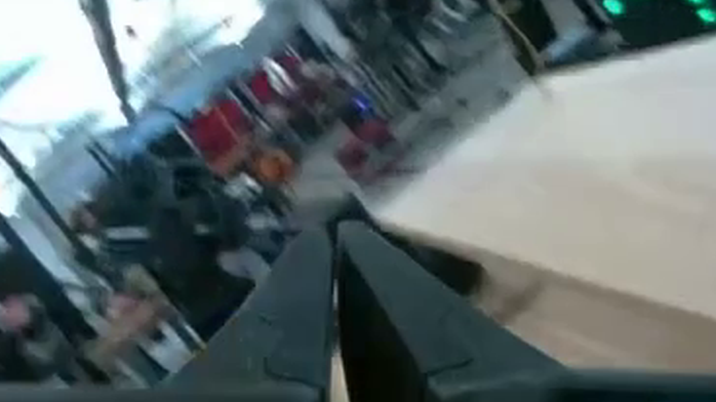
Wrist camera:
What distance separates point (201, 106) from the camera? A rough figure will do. about 428 centimeters
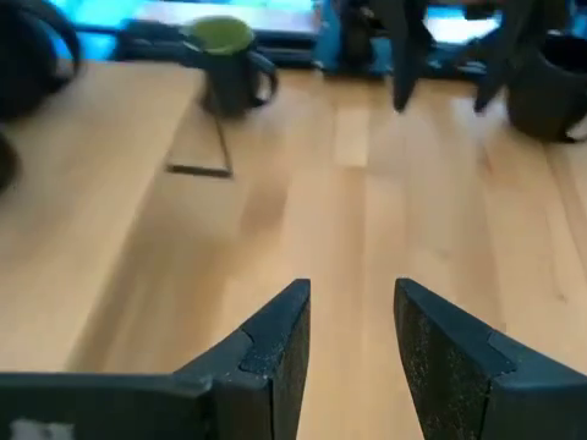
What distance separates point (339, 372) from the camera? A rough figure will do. about 36 centimeters
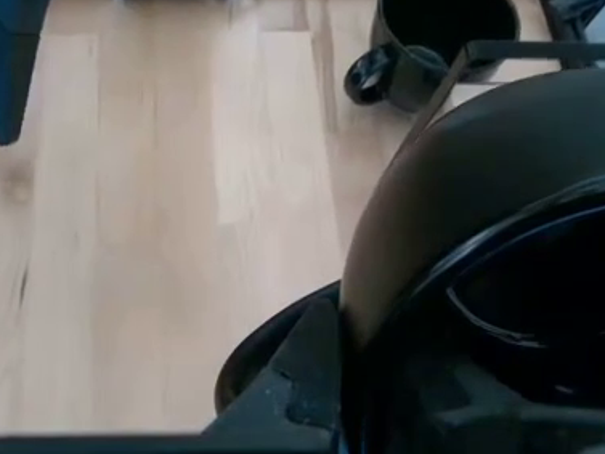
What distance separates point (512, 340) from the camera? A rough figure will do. about 14 centimeters
